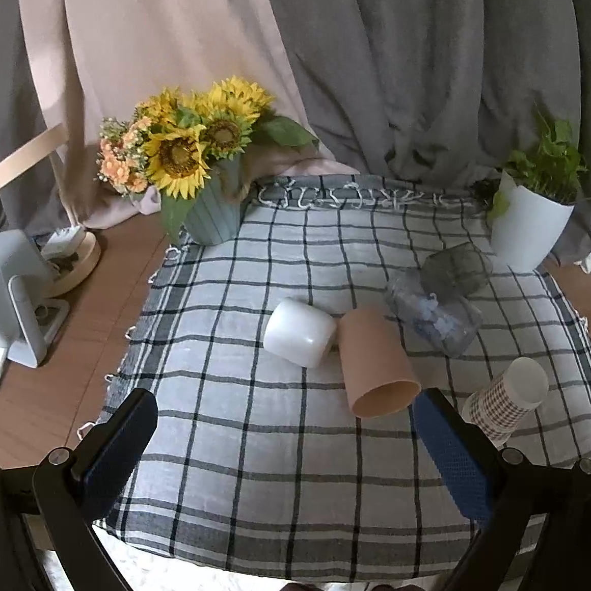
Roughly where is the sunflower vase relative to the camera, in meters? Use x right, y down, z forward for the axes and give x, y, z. (-0.122, -0.143, 0.476)
